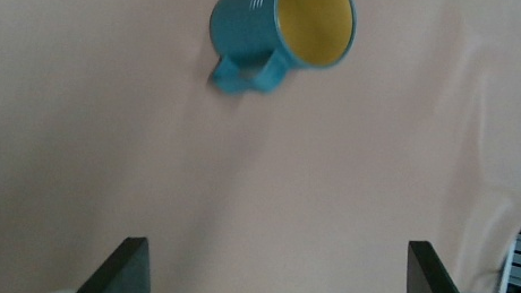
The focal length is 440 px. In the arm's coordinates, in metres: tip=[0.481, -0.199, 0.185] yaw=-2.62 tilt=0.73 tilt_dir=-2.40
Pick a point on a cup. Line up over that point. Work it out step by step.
Cup: pixel (254, 43)
Spot straight below the gripper: (113, 186)
Offset right in the image ≈ 0.079 m
Offset up in the image ≈ 0.101 m
Image right, in the arm's axes = (cos(yaw), sin(yaw)) = (cos(-2.62), sin(-2.62)) = (-0.867, -0.498)
Image up, in the arm's axes = (-sin(yaw), cos(yaw)) = (0.498, -0.867)
Move = offset right * image right + offset up * image up = 0.079 * (-0.867, -0.498) + 0.101 * (0.498, -0.867) = (-0.018, -0.127) m
Goal = tip + move = (0.481, -0.199) + (-0.018, -0.127) = (0.463, -0.326) m
Distance to move = sqrt((-0.018)^2 + (-0.127)^2) = 0.128 m
Lined up before the move (within 0.02 m)? 0.128 >= 0.02, so no
